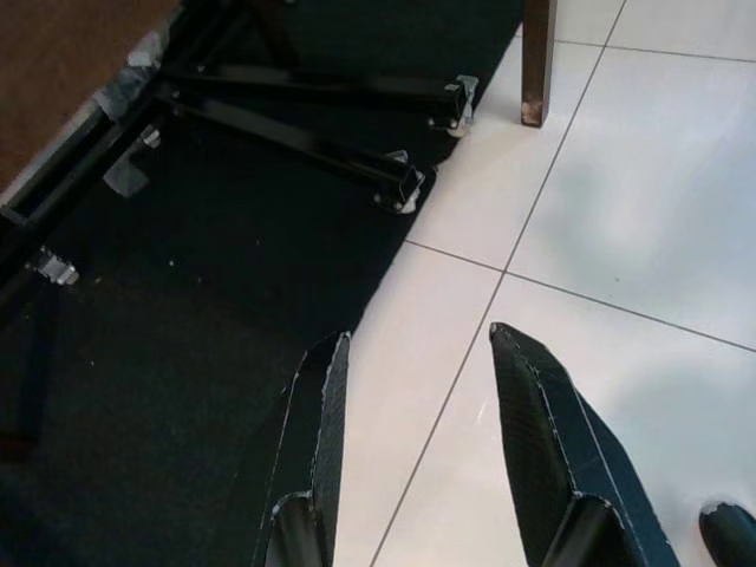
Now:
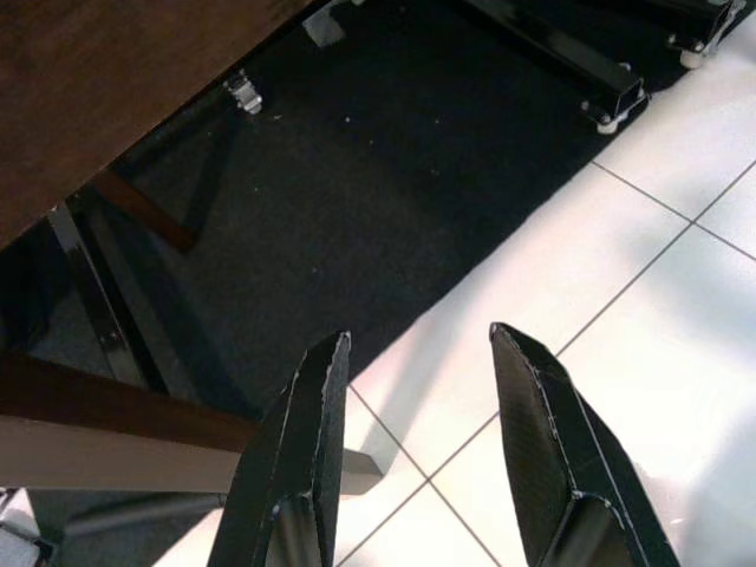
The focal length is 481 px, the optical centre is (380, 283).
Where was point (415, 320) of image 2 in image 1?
hidden
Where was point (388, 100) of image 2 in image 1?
[205, 234]
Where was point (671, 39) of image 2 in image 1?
[430, 122]
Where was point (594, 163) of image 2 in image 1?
[407, 241]
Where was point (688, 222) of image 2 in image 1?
[500, 273]
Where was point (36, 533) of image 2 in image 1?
out of view
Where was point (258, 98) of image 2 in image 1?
[70, 268]
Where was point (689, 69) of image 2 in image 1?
[458, 137]
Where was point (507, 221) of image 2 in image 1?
[347, 321]
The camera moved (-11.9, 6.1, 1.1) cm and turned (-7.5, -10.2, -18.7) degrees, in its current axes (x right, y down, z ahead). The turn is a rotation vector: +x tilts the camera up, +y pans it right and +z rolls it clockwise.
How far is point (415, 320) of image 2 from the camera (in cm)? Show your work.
Same point in image 1: hidden, so can't triangulate
Depth ≈ 74.4 cm
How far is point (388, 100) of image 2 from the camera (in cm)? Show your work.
Same point in image 1: (205, 234)
Lens distortion: small
With the camera's turn undone = (205, 234) rotated by (7.5, 10.2, 18.7) degrees = (326, 134)
Shift in x = 326 − 388 = -62 px
Pixels from centre = 326 − 380 = -54 px
Depth = (focal length × move right − pixels from centre × move ahead) / shift = (481 × (-11.9) − (-54) × 1.1) / (-62) = (-5723.9 − (-59.4)) / (-62) = -5664.5 / (-62) = 91.4 cm
